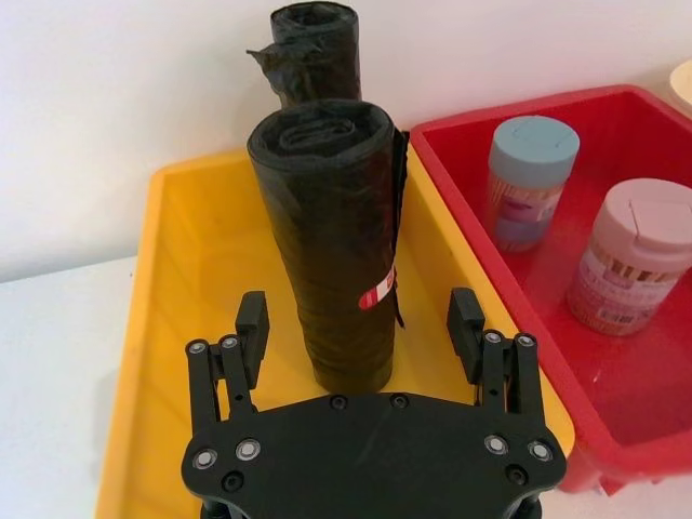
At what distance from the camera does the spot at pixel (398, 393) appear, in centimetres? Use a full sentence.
In this image, the depth of the spot at pixel (398, 393) is roughly 11.6 centimetres.

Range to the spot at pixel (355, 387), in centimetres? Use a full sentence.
In camera coordinates, the spot at pixel (355, 387) has a depth of 23.0 centimetres.

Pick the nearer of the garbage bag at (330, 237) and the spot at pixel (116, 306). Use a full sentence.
Between the garbage bag at (330, 237) and the spot at pixel (116, 306), the one closer to the camera is the garbage bag at (330, 237).

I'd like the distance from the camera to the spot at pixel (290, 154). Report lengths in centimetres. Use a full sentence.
The spot at pixel (290, 154) appears at a camera distance of 13.3 centimetres.

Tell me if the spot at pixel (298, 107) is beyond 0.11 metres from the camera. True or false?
True

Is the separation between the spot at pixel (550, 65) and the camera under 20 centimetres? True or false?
False

